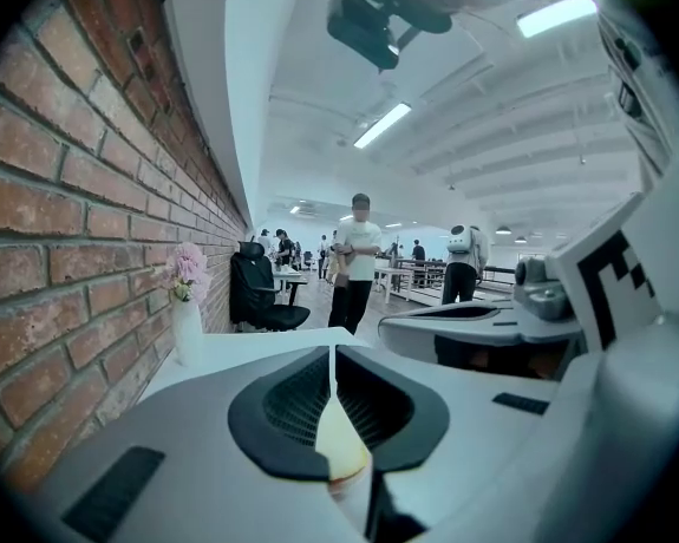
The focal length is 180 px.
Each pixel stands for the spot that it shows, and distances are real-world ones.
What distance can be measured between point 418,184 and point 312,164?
2.666 m

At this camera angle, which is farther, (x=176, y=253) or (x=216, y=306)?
(x=216, y=306)

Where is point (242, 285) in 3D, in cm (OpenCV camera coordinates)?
(-81.4, 11.9, 137.7)

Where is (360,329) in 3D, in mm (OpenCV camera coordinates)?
(295, 810, 2383)

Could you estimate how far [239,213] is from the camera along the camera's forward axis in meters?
1.614

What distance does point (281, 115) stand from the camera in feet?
6.103

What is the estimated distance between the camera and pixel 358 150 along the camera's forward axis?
10.661 ft

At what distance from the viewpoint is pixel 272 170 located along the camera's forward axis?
107.42 inches

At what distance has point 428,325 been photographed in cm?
10.8

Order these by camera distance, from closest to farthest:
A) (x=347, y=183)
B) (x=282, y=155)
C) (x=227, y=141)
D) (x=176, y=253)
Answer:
(x=176, y=253)
(x=227, y=141)
(x=282, y=155)
(x=347, y=183)

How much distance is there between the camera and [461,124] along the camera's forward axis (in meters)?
2.102

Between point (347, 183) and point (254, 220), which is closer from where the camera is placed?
point (254, 220)

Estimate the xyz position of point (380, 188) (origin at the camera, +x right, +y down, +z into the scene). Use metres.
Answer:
(0.924, -1.840, 3.648)

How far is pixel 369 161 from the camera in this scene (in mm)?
3397

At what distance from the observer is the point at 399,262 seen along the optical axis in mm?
4237

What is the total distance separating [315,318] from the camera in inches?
102.38

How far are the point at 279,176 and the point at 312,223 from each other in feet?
6.248

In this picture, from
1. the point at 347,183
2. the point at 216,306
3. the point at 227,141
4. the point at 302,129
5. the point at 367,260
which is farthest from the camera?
the point at 347,183

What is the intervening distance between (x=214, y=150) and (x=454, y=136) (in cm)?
381.9

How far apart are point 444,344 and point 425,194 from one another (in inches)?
194.38

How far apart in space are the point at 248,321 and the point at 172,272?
1302 millimetres

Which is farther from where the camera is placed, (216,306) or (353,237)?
(353,237)

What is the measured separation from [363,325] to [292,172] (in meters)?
2.858
